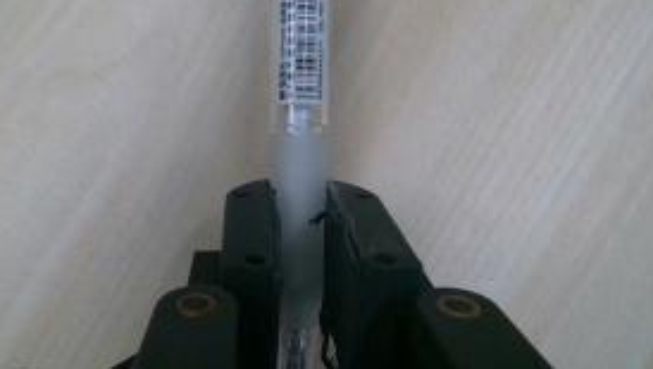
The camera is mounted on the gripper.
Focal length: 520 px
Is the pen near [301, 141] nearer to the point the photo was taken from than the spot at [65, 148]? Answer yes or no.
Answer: yes
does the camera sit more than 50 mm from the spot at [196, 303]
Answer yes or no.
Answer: yes
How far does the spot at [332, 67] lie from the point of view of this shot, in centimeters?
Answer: 12.3 cm
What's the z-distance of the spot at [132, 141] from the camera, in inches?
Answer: 4.7 in
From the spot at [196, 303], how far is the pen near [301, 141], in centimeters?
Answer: 3.5 cm
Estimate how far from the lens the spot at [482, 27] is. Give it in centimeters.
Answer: 12.6 cm
